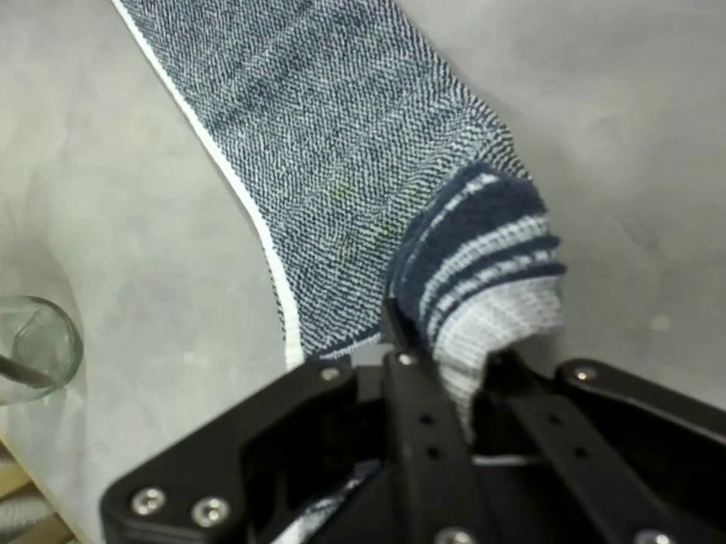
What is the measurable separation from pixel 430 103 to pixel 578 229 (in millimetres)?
108

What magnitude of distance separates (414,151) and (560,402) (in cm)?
24.6

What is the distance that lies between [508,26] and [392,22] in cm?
6.7

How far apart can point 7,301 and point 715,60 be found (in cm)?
45.1

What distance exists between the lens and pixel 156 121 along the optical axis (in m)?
0.396

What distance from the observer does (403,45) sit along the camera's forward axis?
32.6 cm

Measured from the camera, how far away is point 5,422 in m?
0.424

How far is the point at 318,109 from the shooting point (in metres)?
0.345

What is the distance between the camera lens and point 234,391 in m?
0.365

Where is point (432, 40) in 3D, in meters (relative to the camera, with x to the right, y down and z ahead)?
(0.042, -0.140, 0.340)

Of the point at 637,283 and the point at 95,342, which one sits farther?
the point at 95,342

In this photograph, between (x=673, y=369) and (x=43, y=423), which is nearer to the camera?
(x=673, y=369)

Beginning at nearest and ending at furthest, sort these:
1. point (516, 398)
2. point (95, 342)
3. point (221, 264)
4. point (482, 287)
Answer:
point (516, 398) → point (482, 287) → point (221, 264) → point (95, 342)

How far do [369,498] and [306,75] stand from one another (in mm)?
306

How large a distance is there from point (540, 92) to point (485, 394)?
24.7 centimetres

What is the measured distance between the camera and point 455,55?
1.099 ft

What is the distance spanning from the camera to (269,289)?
1.182 ft

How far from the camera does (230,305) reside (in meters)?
0.369

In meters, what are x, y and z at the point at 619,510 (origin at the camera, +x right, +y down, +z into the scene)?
(0.034, 0.032, 0.077)

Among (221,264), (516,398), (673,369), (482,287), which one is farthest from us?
(221,264)

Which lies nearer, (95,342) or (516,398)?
(516,398)

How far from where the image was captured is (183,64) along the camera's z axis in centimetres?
38.7

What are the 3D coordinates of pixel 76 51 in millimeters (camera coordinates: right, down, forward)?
(-225, -174, 422)
